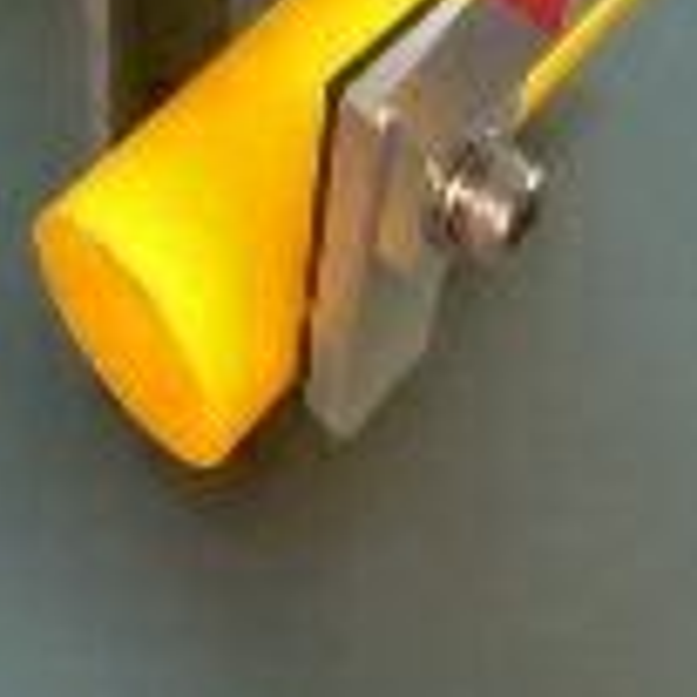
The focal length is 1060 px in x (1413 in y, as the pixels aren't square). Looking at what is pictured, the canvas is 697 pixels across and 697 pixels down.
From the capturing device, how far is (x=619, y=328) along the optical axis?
178 millimetres

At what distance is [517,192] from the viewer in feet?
0.38

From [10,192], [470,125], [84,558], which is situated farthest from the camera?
[10,192]

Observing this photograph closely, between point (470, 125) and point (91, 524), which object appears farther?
point (91, 524)

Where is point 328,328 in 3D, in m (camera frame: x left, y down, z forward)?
(0.003, -0.002, 0.126)

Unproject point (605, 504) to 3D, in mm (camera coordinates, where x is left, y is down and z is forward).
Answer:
(-37, 17, 162)

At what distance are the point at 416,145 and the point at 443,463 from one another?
5.7cm

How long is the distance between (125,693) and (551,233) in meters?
0.09

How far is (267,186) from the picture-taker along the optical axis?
0.435 ft

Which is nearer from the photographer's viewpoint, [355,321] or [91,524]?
[355,321]

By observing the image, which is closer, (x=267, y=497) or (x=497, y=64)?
(x=497, y=64)

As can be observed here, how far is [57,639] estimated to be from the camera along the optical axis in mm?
139

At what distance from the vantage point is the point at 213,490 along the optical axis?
153 millimetres

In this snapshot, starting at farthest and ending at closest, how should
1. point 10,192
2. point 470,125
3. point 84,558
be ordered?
point 10,192 → point 84,558 → point 470,125

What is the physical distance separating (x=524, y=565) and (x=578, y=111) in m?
0.07

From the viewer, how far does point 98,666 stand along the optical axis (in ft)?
0.45

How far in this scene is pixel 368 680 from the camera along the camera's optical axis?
143 mm

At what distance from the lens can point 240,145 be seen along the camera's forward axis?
134 mm

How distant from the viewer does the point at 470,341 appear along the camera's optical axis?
6.78 inches

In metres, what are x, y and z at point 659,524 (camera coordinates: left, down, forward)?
(-0.045, 0.019, 0.161)

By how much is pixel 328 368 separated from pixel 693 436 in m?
0.07

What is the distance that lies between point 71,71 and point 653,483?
11.1 cm

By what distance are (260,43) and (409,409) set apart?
4.7 cm
